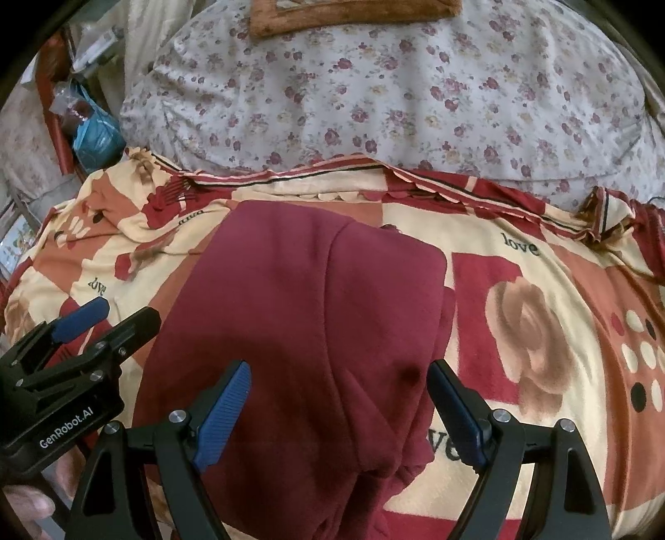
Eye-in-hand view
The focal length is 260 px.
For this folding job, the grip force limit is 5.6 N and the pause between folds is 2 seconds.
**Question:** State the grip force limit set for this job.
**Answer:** 5.6 N

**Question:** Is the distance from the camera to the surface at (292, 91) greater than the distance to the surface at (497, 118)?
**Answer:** Yes.

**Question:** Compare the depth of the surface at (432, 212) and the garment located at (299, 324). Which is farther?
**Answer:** The surface at (432, 212).

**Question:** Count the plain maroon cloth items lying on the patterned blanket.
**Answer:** Just one.

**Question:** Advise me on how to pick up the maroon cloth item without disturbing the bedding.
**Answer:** Pinch only a raised fold or edge of it and lift slowly, checking that the blanket beneath isn't caught in the grip.

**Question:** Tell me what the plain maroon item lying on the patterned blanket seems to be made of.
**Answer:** It seems to be made of a soft, thick fabric such as fleece or sweatshirt cloth.

